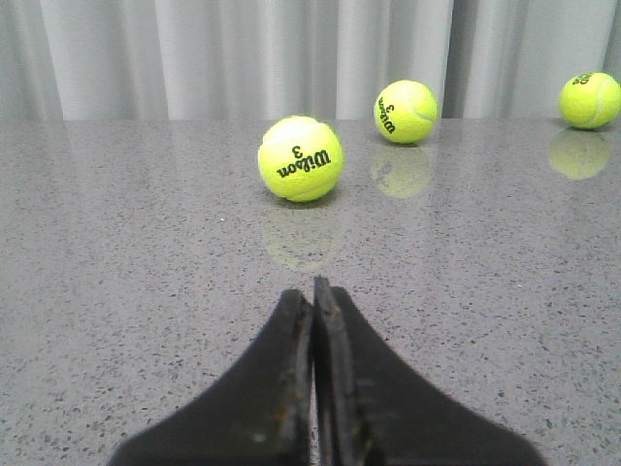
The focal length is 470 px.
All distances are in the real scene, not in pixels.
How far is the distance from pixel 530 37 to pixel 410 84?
243mm

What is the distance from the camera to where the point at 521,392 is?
20.5cm

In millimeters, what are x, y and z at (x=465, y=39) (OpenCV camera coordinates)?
(204, -228, 636)

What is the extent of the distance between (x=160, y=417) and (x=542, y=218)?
0.30 meters

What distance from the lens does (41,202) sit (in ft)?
1.35

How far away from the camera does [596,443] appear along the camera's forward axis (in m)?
0.18

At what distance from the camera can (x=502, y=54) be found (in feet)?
2.07

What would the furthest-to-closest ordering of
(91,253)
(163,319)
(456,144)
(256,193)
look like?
(456,144)
(256,193)
(91,253)
(163,319)

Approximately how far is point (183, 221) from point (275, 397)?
0.31m

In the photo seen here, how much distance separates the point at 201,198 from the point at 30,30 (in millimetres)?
419

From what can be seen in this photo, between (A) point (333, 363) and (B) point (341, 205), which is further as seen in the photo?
(B) point (341, 205)

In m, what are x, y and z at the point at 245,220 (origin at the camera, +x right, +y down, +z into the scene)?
(-0.051, 0.007, 0.368)

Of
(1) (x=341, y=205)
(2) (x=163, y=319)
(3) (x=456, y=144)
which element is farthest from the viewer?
(3) (x=456, y=144)

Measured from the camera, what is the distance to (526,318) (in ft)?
0.82

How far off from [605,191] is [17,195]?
1.669 ft

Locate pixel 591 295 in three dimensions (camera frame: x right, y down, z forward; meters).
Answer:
(0.157, 0.047, 0.269)

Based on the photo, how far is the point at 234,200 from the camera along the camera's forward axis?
1.332 feet

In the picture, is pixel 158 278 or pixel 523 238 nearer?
pixel 158 278

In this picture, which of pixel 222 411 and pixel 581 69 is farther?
pixel 581 69

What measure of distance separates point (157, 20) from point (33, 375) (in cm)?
50.6

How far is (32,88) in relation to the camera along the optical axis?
672mm

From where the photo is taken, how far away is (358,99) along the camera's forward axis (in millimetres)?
650

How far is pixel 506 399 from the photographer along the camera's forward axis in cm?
20.2
